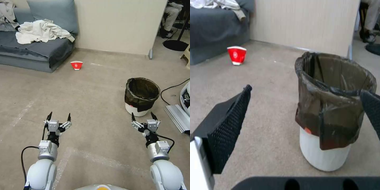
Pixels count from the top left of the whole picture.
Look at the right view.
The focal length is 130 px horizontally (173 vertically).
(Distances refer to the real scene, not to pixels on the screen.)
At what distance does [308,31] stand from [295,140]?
111.6cm

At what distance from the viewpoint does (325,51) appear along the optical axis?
142.2 centimetres

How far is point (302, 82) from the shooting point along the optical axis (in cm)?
36.6

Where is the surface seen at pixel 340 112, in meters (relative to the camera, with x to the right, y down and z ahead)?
(0.145, 0.034, 0.324)

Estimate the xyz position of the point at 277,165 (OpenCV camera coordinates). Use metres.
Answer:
(-0.023, 0.185, 0.451)

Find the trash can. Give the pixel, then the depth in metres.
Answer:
(333, 113), 0.333 metres

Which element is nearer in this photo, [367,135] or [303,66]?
[303,66]

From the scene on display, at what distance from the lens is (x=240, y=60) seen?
3.527ft

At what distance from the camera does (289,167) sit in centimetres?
44.5

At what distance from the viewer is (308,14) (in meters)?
1.349

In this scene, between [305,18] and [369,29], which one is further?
[369,29]

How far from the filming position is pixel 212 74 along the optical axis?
0.941m

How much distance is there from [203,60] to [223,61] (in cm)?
14.9

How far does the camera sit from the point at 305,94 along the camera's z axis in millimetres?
369

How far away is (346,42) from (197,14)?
4.355 ft

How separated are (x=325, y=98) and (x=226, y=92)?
64.4 centimetres

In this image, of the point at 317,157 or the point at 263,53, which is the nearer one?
the point at 317,157

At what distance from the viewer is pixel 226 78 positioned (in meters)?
0.909
